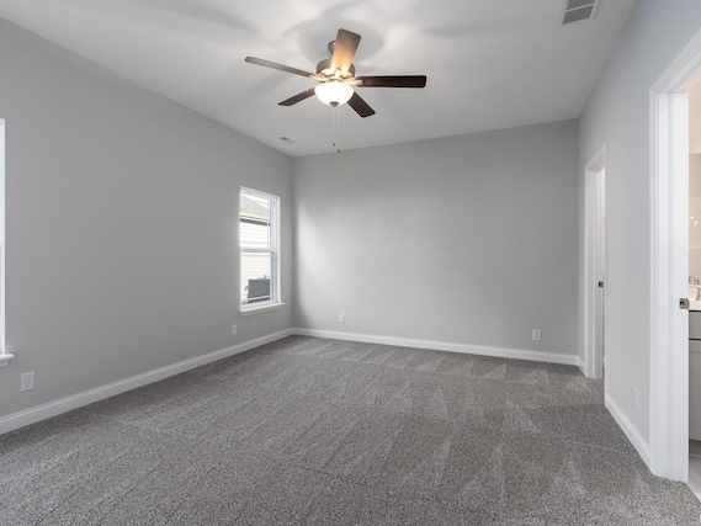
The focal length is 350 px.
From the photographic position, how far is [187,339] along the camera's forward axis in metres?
3.70

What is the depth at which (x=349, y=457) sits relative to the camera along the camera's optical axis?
2132mm

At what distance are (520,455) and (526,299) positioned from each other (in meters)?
2.45

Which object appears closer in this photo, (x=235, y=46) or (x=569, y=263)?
(x=235, y=46)

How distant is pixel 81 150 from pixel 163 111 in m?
0.95

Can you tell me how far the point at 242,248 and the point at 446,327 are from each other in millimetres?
2850

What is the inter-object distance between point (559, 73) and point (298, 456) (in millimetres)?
3591

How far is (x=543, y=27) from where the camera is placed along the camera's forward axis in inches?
97.4

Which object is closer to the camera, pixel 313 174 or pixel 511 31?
pixel 511 31

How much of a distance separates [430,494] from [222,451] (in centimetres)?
125

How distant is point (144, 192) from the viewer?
10.6 feet

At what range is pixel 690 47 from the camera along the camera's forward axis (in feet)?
5.33

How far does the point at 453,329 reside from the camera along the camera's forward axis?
4.61m

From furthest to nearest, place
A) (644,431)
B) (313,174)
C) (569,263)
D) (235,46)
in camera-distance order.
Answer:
(313,174) → (569,263) → (235,46) → (644,431)

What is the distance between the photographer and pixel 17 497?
66.8 inches

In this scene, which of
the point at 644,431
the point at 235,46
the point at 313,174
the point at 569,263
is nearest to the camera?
the point at 644,431

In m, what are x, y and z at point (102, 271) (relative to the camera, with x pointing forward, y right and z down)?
(2.90, -2.09, 0.07)

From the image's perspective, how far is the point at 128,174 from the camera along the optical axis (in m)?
3.10

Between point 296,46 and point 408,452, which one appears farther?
point 296,46

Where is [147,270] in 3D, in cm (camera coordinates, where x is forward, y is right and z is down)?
(327, -193, 7)

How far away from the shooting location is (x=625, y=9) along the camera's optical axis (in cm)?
230

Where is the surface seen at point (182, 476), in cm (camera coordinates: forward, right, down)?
(190, -92, 117)

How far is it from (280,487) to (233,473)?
0.99 feet
